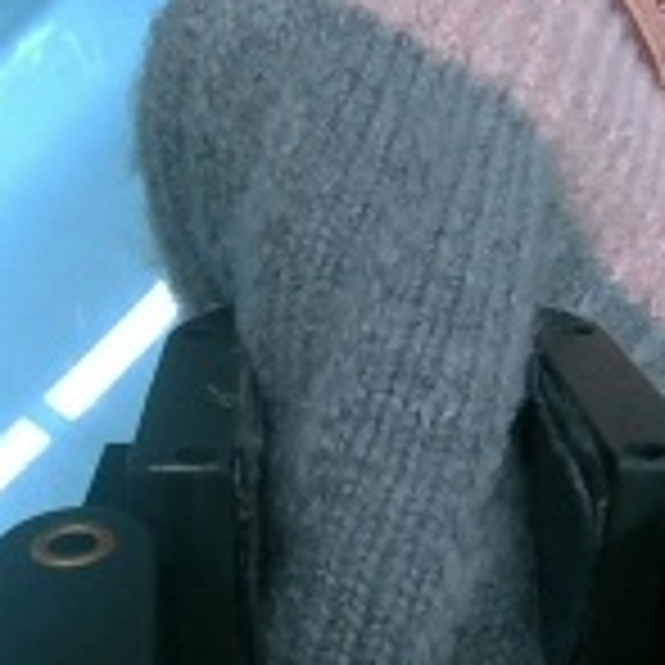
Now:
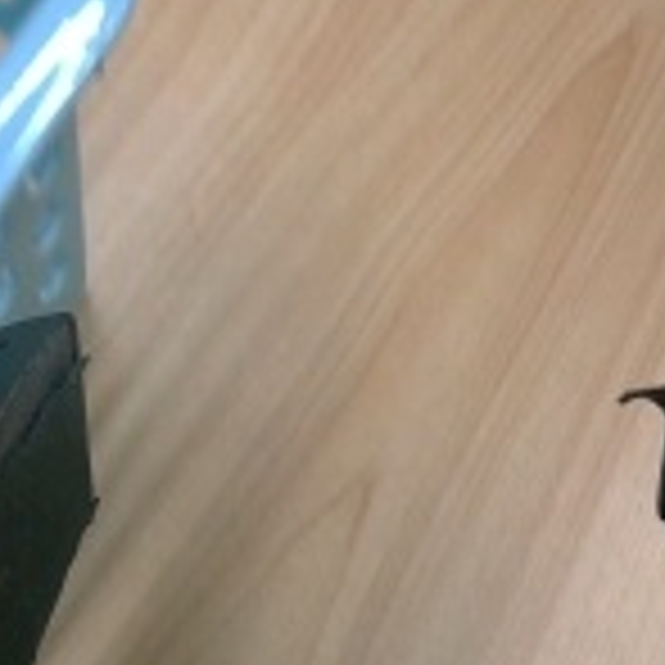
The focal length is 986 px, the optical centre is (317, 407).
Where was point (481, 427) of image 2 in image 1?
out of view
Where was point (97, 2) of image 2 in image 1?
out of view
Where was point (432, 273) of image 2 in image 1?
out of view
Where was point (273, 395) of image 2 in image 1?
out of view
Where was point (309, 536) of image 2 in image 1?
out of view
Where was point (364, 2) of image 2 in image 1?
out of view
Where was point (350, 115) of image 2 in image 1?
out of view
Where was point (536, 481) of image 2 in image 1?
out of view
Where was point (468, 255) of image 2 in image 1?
out of view
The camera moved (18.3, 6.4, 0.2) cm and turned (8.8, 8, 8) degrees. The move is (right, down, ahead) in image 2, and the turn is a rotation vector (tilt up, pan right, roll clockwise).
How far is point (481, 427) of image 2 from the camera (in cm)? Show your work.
Same point in image 1: out of view, so can't triangulate
Depth by eye ≈ 19.7 cm
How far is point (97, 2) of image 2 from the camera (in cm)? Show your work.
Same point in image 1: out of view, so can't triangulate
Depth by eye ≈ 12.2 cm
